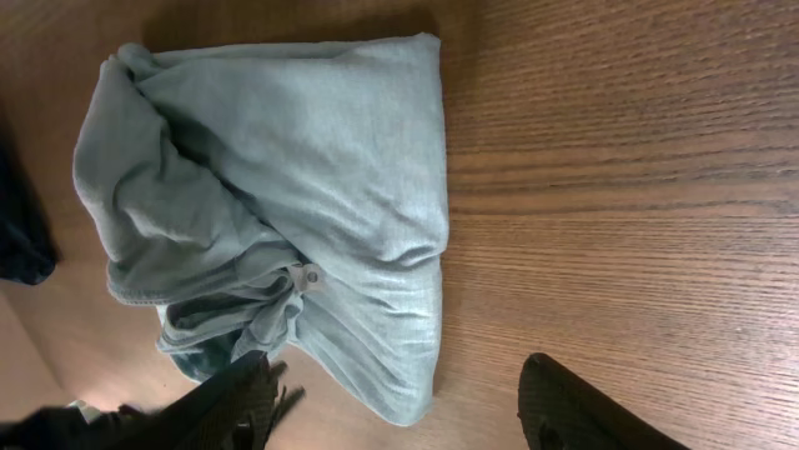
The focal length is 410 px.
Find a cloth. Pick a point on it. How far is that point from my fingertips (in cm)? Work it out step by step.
Where the fingertips would meet: pixel (395, 372), depth ≈ 9.5 cm
Cloth: pixel (262, 158), depth ≈ 22.2 cm
Ahead = object depth − fingertip depth = 22.2 − 9.5 = 12.7 cm
Right of the fingertips ≈ -7.3 cm
Down from the fingertips ≈ -7.1 cm
Total distance = √(ahead² + right² + down²) = √(12.7² + (-7.3)² + (-7.1)²) = 16.3 cm
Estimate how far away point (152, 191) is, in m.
0.216
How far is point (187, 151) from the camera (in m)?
0.252
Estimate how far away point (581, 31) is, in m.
0.143
